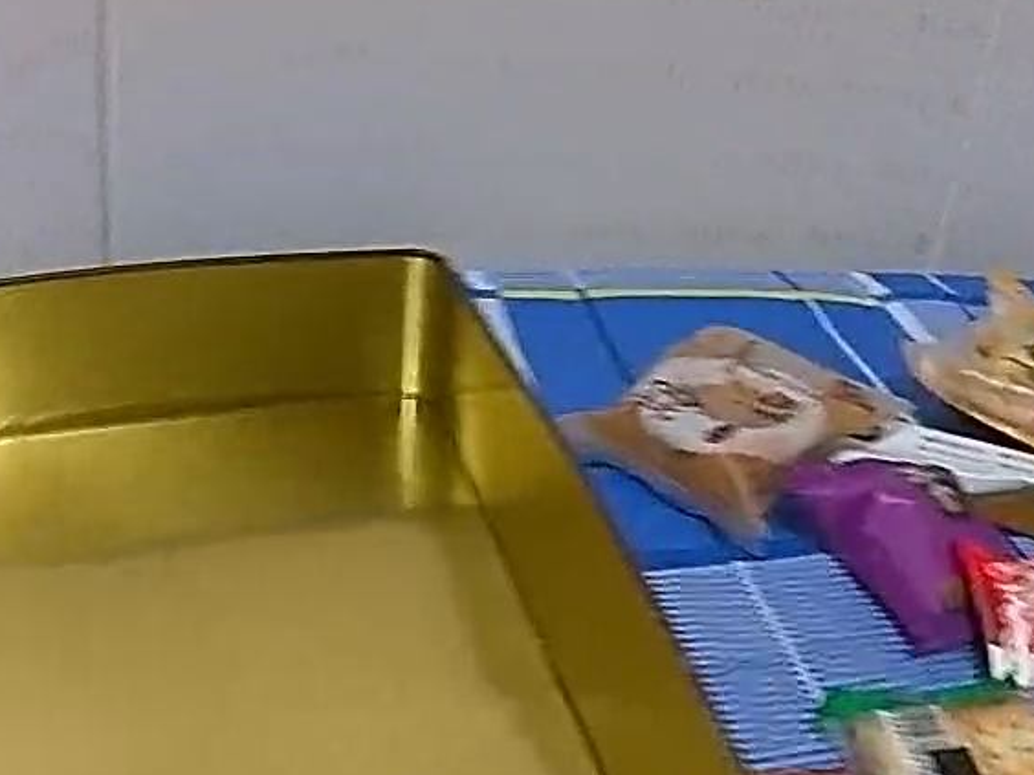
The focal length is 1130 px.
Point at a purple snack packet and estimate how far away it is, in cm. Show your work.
Pixel: (897, 524)
Edge pixels: (858, 578), (956, 490)
Apparent size = √((956 - 858)² + (578 - 490)²) = 132 px
Real size ≈ 3.7 cm
Depth = focal length × real size / apparent size = 1130 × 3.7 / 132 = 31.7 cm
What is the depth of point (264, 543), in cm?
28.2
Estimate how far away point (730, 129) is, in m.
0.47
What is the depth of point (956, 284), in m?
0.50
